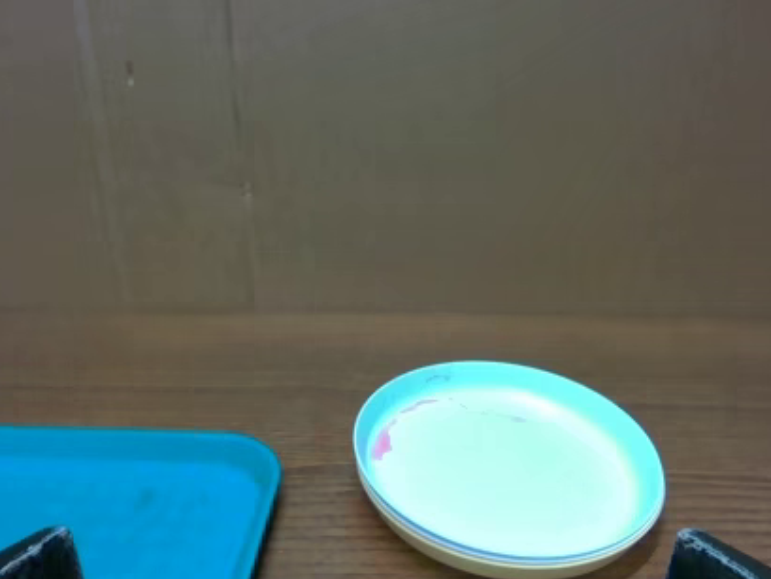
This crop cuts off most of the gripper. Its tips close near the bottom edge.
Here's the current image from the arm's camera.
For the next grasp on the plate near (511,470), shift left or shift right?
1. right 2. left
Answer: 1
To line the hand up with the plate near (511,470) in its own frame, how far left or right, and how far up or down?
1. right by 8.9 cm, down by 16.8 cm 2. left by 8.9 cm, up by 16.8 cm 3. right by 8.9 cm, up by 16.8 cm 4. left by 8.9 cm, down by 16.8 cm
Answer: 1
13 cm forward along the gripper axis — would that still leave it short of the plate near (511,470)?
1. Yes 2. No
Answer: 1
